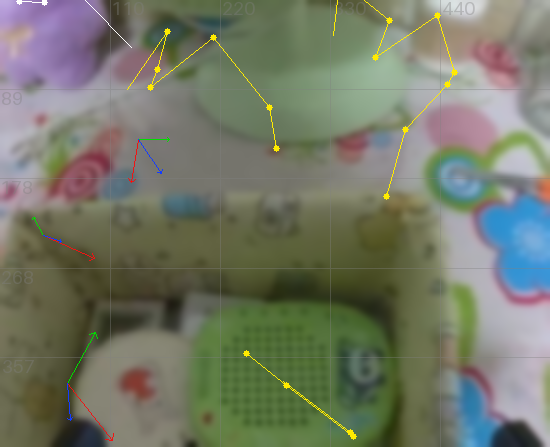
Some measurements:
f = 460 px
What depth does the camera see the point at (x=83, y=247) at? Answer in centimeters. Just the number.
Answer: 21.2
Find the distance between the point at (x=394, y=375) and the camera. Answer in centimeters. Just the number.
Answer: 19.3
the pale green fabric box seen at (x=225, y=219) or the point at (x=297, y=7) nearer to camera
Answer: pale green fabric box seen at (x=225, y=219)
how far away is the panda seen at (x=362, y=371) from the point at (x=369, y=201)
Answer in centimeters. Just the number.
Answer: 7.5
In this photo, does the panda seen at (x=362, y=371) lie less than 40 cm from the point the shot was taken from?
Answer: Yes.
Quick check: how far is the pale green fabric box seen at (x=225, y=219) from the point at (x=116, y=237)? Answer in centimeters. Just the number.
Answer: 5.3
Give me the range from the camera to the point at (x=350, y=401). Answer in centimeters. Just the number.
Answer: 18.4
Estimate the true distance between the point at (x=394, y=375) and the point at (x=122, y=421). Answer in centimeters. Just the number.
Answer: 12.6
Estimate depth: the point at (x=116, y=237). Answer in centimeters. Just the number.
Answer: 20.1
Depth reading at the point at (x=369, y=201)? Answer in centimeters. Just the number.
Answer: 18.1
